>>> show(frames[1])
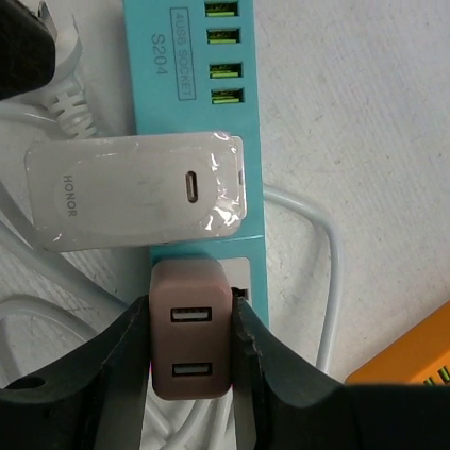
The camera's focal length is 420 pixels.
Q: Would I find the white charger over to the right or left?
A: left
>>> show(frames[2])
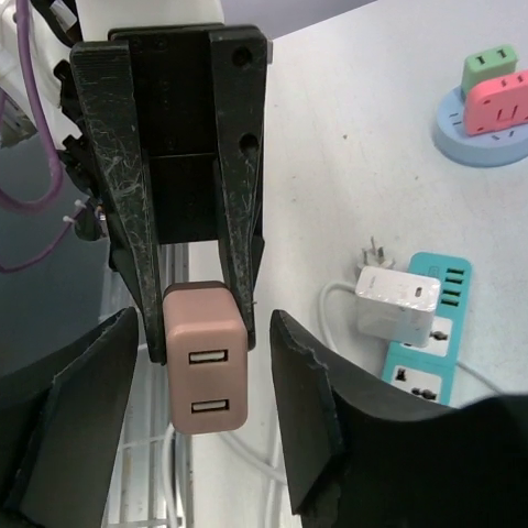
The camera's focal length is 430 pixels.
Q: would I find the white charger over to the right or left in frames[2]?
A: right
